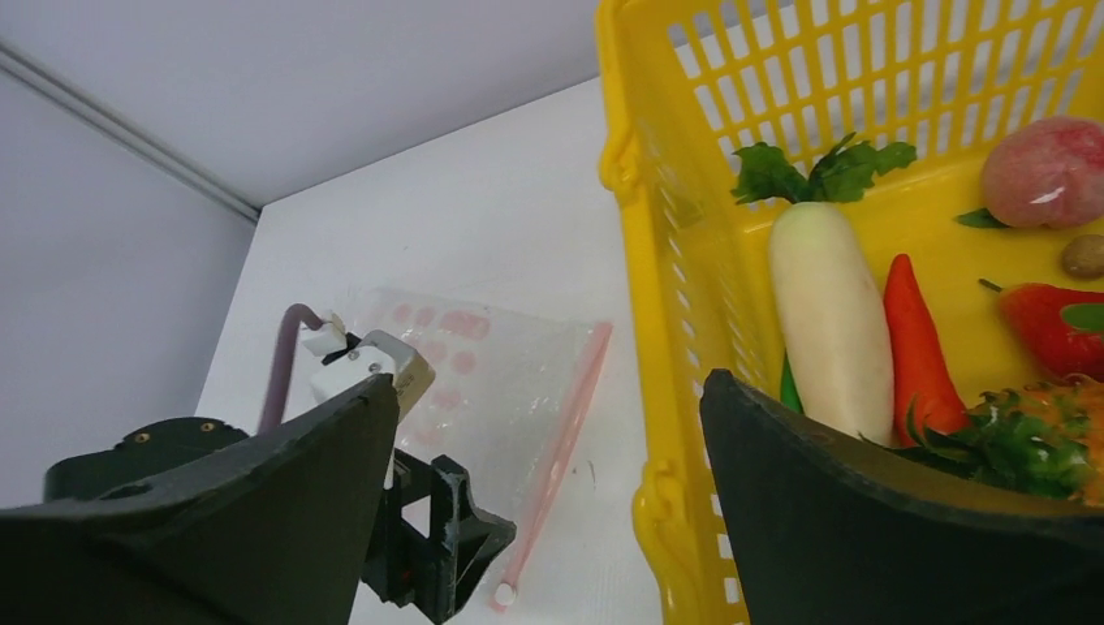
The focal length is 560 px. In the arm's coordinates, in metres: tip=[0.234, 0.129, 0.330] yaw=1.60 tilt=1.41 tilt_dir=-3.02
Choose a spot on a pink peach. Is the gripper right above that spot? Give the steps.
Pink peach: at (1048, 171)
Going straight down, the gripper lands at: (647, 453)
Gap right in the picture ~ 0.213 m
Gap up in the picture ~ 0.189 m
Picture right, in the arm's axes = (cos(yaw), sin(yaw)) = (cos(1.60), sin(1.60)) = (-0.029, 1.000)
Picture up, in the arm's axes = (-sin(yaw), cos(yaw)) = (-1.000, -0.029)
Move = gap right * picture right + gap up * picture up = 0.213 * (-0.029, 1.000) + 0.189 * (-1.000, -0.029) = (-0.195, 0.208) m
Goal = tip + move = (0.234, 0.129) + (-0.195, 0.208) = (0.039, 0.337) m
Length of the move = sqrt((-0.195)**2 + 0.208**2) = 0.285 m
Lined up (within 0.02 m)? 0.285 >= 0.02, so no
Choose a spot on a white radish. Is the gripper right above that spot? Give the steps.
White radish: at (831, 314)
Going straight down, the gripper lands at: (647, 453)
Gap right in the picture ~ 0.075 m
Gap up in the picture ~ 0.125 m
Picture right, in the arm's axes = (cos(yaw), sin(yaw)) = (cos(1.60), sin(1.60)) = (-0.029, 1.000)
Picture up, in the arm's axes = (-sin(yaw), cos(yaw)) = (-1.000, -0.029)
Move = gap right * picture right + gap up * picture up = 0.075 * (-0.029, 1.000) + 0.125 * (-1.000, -0.029) = (-0.127, 0.071) m
Goal = tip + move = (0.234, 0.129) + (-0.127, 0.071) = (0.107, 0.200) m
Length of the move = sqrt((-0.127)**2 + 0.071**2) = 0.145 m
Lined up (within 0.02 m)? 0.145 >= 0.02, so no
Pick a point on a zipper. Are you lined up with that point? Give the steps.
Zipper: at (563, 436)
Going straight down, the gripper lands at: (647, 453)
Gap right in the picture ~ -0.158 m
Gap up in the picture ~ 0.093 m
Picture right, in the arm's axes = (cos(yaw), sin(yaw)) = (cos(1.60), sin(1.60)) = (-0.029, 1.000)
Picture up, in the arm's axes = (-sin(yaw), cos(yaw)) = (-1.000, -0.029)
Move = gap right * picture right + gap up * picture up = -0.158 * (-0.029, 1.000) + 0.093 * (-1.000, -0.029) = (-0.088, -0.161) m
Goal = tip + move = (0.234, 0.129) + (-0.088, -0.161) = (0.146, -0.032) m
Length of the move = sqrt((-0.088)**2 + (-0.161)**2) = 0.183 m
Lined up (within 0.02 m)? 0.183 >= 0.02, so no
